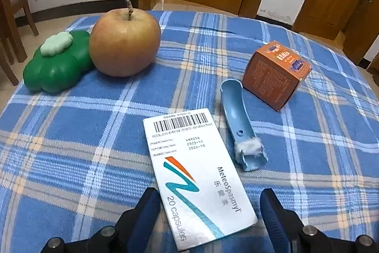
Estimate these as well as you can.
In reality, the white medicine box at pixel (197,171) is 2 in wide.
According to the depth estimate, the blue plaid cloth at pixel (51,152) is 5 in from the camera.
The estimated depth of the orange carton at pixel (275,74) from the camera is 6 in.
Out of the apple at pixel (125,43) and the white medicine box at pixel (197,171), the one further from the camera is the apple.
